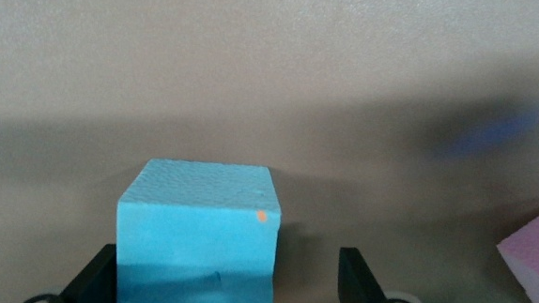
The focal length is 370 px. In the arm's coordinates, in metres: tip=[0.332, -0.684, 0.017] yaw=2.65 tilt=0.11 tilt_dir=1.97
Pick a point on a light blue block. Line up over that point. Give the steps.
Light blue block: pixel (198, 254)
Spot straight below the gripper: (232, 265)
Error right in the picture ~ -0.012 m
Error up in the picture ~ 0.023 m
Picture right, in the arm's axes = (cos(yaw), sin(yaw)) = (cos(2.65), sin(2.65)) = (-0.882, 0.472)
Picture up, in the arm's axes = (-sin(yaw), cos(yaw)) = (-0.472, -0.882)
Move = error right * picture right + error up * picture up = -0.012 * (-0.882, 0.472) + 0.023 * (-0.472, -0.882) = (0.000, -0.026) m
Goal = tip + move = (0.332, -0.684) + (0.000, -0.026) = (0.332, -0.710) m
Distance to move = sqrt(0.000**2 + (-0.026)**2) = 0.026 m
Already lined up (within 0.02 m)? 0.026 >= 0.02, so no
